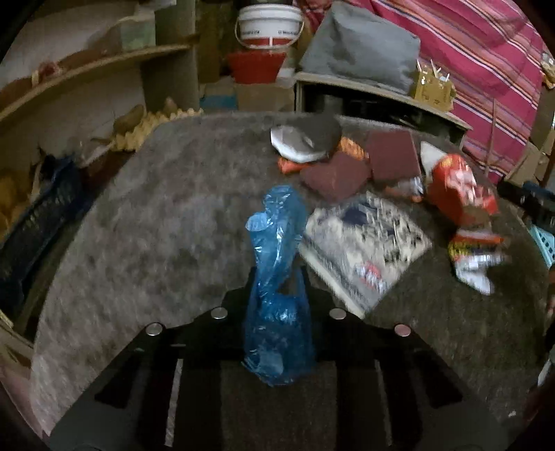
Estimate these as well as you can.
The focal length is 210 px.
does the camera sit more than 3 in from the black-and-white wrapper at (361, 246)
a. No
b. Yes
b
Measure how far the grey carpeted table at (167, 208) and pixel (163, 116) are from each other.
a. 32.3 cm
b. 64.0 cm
b
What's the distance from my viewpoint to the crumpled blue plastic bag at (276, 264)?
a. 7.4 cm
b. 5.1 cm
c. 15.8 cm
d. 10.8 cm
d
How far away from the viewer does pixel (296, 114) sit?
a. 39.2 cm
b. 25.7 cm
a
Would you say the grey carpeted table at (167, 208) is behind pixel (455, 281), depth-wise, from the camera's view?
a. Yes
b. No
a
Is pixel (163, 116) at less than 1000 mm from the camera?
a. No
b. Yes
b
